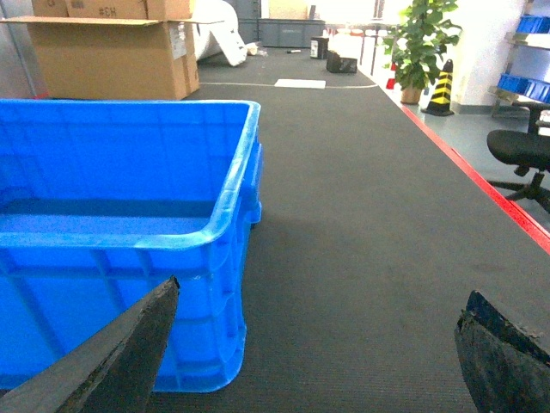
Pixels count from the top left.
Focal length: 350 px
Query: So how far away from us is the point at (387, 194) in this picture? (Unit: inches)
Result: ~24.6 in
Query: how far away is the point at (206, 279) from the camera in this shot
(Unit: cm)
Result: ~23.5 cm
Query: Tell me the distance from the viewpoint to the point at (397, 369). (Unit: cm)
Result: ~31.9 cm
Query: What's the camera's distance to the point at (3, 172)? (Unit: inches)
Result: ~21.0 in
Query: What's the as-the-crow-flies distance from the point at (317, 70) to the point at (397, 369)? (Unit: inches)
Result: ~67.5 in
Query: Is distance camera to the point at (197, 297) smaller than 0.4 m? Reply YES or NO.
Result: YES
